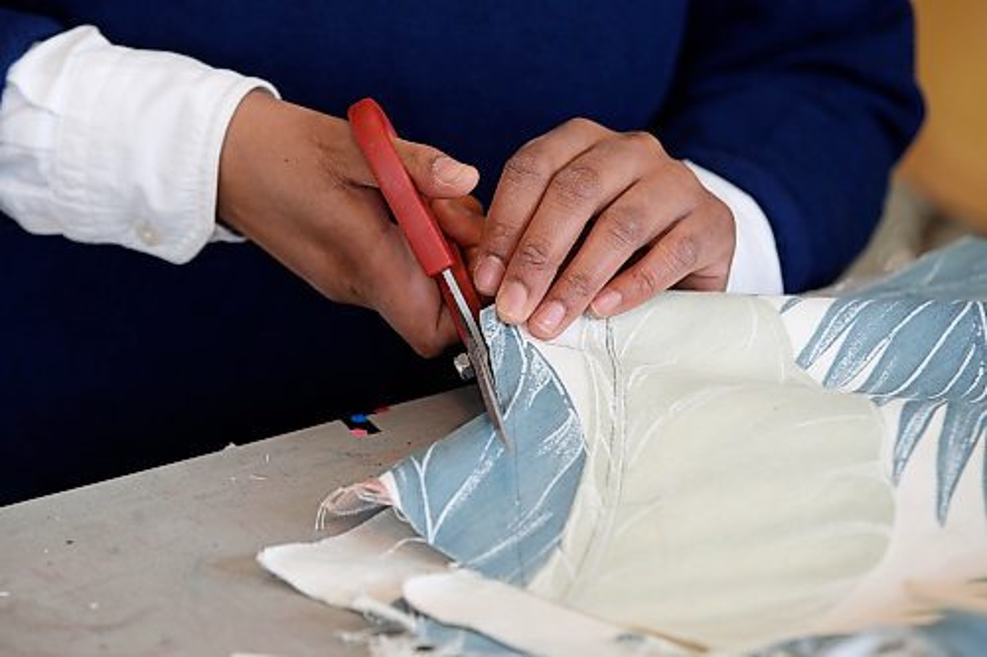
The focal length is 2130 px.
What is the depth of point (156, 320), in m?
1.219
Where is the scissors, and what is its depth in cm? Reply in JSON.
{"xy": [427, 245], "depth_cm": 94.2}
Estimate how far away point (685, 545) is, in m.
0.862
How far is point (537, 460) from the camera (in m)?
0.909
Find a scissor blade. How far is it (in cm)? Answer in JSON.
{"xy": [478, 358], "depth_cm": 94.7}
